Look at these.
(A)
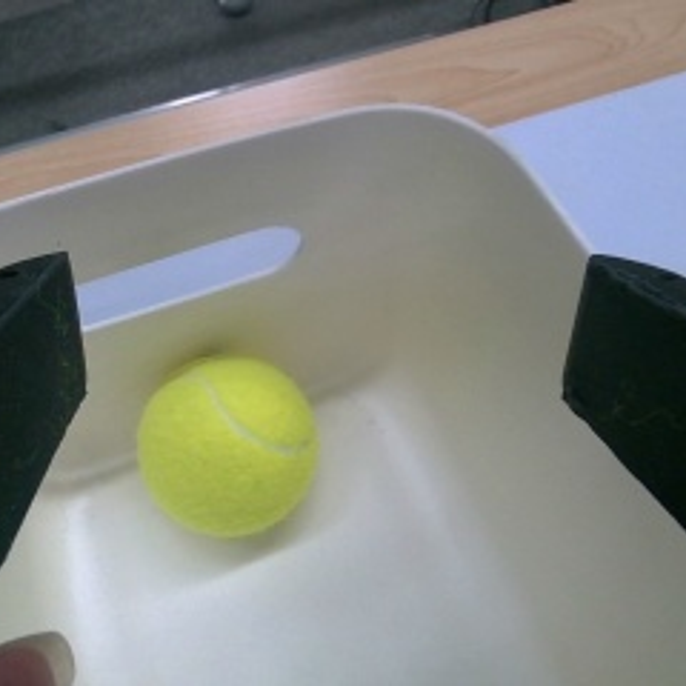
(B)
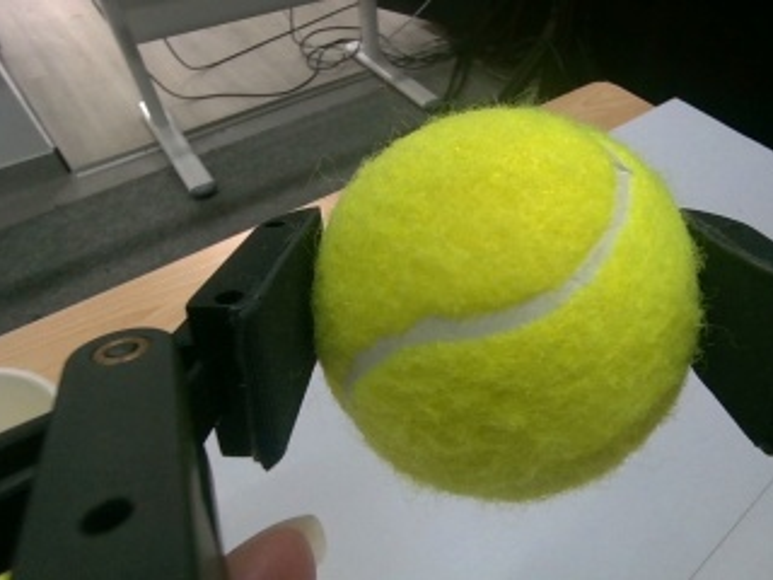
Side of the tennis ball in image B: right.
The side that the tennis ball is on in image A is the left.
